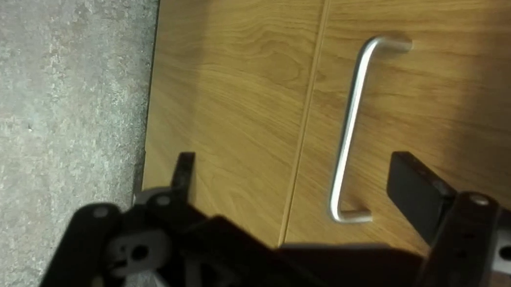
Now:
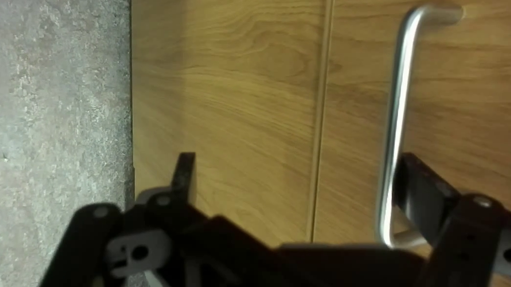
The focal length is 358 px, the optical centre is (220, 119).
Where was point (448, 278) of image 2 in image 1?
on the gripper
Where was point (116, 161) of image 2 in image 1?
[130, 143]
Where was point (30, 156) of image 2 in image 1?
[51, 129]
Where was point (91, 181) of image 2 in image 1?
[104, 159]
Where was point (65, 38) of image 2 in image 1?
[96, 24]
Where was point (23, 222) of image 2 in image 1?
[38, 189]
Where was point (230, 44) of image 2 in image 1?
[241, 47]
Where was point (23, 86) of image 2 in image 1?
[53, 64]
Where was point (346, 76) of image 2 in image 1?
[328, 85]
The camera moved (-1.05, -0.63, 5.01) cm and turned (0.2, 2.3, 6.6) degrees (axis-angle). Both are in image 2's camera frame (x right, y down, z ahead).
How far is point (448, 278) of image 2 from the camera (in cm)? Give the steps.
Match in image 1: it moves with the camera, so can't triangulate
Depth by eye ~ 7.5 cm
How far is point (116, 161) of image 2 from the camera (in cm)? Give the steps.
Match in image 1: (130, 143)
Lens distortion: small
Corrected for the turn = (130, 143) rotated by (-0.2, -2.3, -6.6) degrees = (118, 156)
Parallax in y = 156 - 161 = -5 px, too small to triangulate
Depth by eye ~ 88.6 cm
